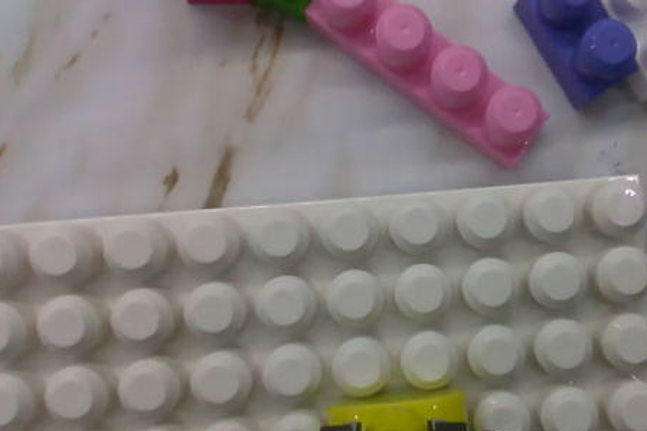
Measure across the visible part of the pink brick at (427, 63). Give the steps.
True span ≈ 3.4 cm
Edges: (404, 96), (446, 39)
Apparent span = √((446 - 404)² + (96 - 39)²) = 71 px
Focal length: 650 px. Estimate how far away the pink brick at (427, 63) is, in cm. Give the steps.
Distance = focal length × true span / apparent span = 650 × 3.4 / 71 = 31.1 cm
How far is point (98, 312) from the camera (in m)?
0.262
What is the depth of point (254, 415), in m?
0.267
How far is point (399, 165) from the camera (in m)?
0.337
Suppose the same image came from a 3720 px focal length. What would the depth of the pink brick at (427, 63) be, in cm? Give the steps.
Distance = focal length × true span / apparent span = 3720 × 3.4 / 71 = 178.1 cm
